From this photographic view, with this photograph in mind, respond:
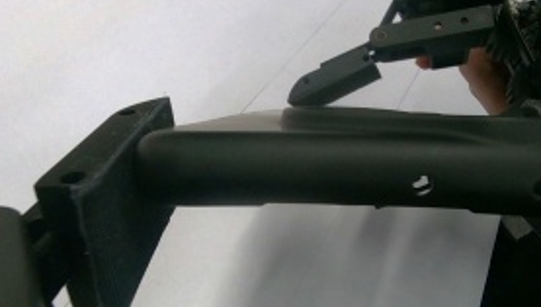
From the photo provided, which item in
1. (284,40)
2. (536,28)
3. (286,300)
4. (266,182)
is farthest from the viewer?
(284,40)

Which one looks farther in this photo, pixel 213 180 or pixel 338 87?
pixel 338 87

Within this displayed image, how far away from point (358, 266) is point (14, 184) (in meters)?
0.195

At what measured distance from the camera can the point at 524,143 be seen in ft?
0.241

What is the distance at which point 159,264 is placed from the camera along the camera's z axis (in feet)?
0.755

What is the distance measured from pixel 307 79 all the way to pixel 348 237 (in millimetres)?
121

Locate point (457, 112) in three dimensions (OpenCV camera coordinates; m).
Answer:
(0.163, -0.036, 0.353)

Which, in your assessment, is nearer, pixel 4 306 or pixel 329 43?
pixel 4 306

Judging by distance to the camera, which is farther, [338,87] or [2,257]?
[338,87]

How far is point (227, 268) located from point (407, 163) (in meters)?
0.182

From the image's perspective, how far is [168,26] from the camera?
324 mm

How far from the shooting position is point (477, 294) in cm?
26.3

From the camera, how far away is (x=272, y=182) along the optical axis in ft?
0.256

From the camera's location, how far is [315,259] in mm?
251

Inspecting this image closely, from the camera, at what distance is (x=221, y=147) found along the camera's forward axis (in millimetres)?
80

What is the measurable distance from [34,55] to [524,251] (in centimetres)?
35.9

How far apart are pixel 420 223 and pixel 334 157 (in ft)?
0.760

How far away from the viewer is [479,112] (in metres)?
0.358

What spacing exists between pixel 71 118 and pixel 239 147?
0.218 metres

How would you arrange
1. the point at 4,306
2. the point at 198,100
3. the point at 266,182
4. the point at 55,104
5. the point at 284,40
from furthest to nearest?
the point at 284,40, the point at 198,100, the point at 55,104, the point at 266,182, the point at 4,306

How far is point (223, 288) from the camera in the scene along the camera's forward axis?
0.759 feet

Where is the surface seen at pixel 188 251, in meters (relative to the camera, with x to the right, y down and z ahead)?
(-0.044, 0.054, 0.238)

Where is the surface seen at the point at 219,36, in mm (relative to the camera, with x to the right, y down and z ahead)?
(-38, -89, 331)
